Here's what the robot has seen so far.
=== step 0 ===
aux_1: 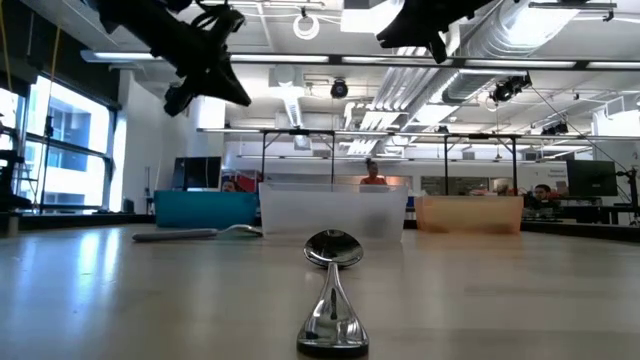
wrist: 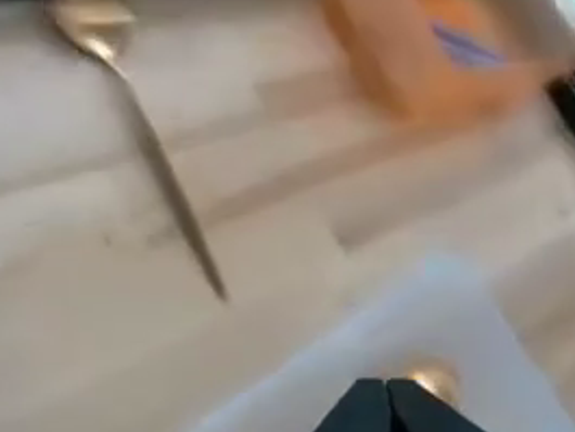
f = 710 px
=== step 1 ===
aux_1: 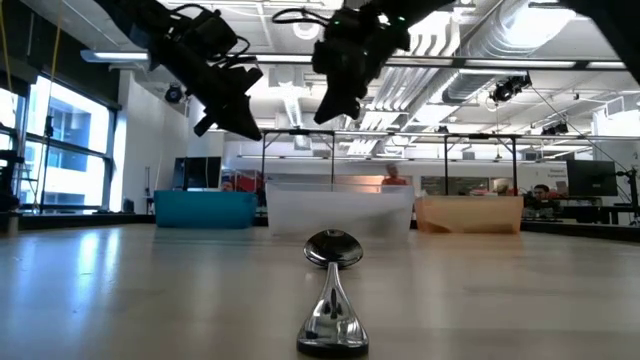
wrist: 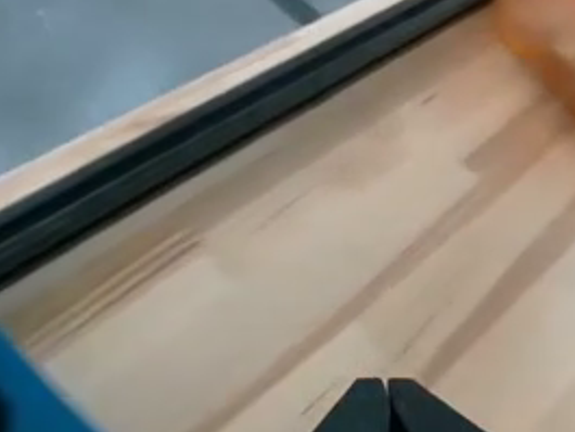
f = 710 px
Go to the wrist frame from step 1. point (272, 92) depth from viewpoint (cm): 34.5
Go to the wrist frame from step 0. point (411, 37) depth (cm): 45.0
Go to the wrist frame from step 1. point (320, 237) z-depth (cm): 32.2
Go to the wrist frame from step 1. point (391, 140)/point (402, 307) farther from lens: point (391, 140)
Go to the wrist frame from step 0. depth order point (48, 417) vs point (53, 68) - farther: point (53, 68)
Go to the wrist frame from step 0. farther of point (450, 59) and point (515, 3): point (515, 3)
